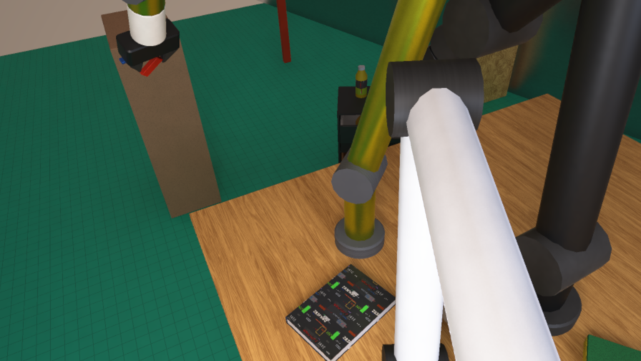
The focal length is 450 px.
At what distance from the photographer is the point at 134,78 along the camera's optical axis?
1834 millimetres

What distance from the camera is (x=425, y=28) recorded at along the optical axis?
2.090 ft

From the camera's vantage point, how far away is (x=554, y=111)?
4.539ft

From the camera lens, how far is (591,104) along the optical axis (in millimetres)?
583

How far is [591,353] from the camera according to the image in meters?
0.76

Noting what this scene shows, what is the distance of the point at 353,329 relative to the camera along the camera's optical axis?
0.82m

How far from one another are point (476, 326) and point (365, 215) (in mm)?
670

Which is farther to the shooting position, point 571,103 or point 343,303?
point 343,303

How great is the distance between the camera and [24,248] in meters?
2.20

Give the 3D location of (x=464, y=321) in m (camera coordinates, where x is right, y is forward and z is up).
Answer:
(0.083, 0.257, -0.081)

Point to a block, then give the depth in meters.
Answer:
(150, 66), 0.934 meters

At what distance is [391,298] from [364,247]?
0.417ft

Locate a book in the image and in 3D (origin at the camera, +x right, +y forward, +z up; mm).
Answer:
(340, 313), at (38, 848, -250)

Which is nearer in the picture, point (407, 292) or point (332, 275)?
point (407, 292)

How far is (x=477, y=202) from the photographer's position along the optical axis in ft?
0.99

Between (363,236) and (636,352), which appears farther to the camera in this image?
(363,236)

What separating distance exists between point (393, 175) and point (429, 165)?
847mm

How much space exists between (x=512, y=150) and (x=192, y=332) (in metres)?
1.37

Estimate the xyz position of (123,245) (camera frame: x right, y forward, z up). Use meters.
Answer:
(-0.960, 2.187, -0.315)
